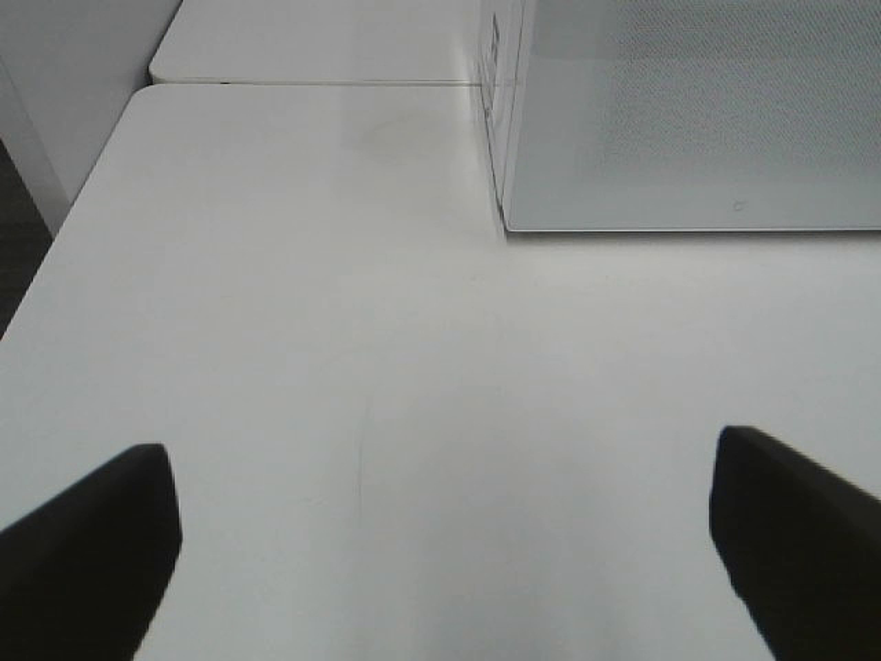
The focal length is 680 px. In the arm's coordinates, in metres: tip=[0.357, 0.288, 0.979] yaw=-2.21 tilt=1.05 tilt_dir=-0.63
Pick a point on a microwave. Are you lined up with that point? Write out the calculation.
Microwave: at (640, 116)
Spot straight below the gripper: below the picture
Gap right in the picture ≈ 0.137 m
Gap up in the picture ≈ 0.326 m
Picture right, in the arm's axes = (cos(yaw), sin(yaw)) = (cos(-2.21), sin(-2.21)) = (-0.597, -0.803)
Picture up, in the arm's axes = (-sin(yaw), cos(yaw)) = (0.803, -0.597)
Move = gap right × picture right + gap up × picture up = 0.137 × (-0.597, -0.803) + 0.326 × (0.803, -0.597) = (0.180, -0.305) m
Target = tip + move = (0.357, 0.288) + (0.180, -0.305) = (0.537, -0.017) m
Distance to move = √(0.180² + (-0.305)²) = 0.354 m
Lined up (within 0.02 m)? 0.354 ≥ 0.02, so no
